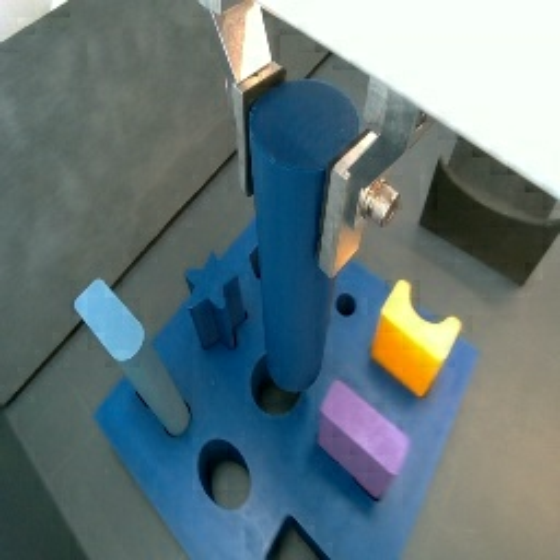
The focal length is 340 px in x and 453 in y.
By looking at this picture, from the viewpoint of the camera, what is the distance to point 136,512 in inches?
11.43

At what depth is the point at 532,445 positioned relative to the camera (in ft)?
0.97

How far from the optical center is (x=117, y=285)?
40.0cm

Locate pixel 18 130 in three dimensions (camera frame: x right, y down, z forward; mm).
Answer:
(-259, -116, 344)

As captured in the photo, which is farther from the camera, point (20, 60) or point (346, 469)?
point (20, 60)

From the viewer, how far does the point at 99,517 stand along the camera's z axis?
291 millimetres

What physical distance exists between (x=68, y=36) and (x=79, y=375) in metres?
0.28

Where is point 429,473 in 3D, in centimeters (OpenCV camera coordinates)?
(11.2, 10.3, 24.4)

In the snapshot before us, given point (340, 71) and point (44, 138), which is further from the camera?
point (340, 71)

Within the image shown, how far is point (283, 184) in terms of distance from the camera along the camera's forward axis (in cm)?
12.6

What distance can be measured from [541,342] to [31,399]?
20.16 inches

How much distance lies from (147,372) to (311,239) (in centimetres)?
12.1

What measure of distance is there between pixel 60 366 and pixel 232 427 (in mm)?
213

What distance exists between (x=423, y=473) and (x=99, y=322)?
0.23 metres

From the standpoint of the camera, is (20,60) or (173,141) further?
(173,141)

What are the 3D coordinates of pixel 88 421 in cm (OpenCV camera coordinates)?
(-17.9, 10.1, 33.0)

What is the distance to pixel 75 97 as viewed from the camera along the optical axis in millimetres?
373

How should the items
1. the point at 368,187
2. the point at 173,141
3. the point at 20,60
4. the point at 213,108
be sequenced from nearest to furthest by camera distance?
the point at 368,187, the point at 20,60, the point at 173,141, the point at 213,108

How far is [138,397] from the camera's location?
284 mm

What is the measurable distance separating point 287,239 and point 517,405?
0.955 feet

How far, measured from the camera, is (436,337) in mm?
236

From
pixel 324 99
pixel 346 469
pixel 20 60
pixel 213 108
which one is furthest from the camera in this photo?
pixel 213 108

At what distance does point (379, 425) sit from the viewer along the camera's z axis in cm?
21.2
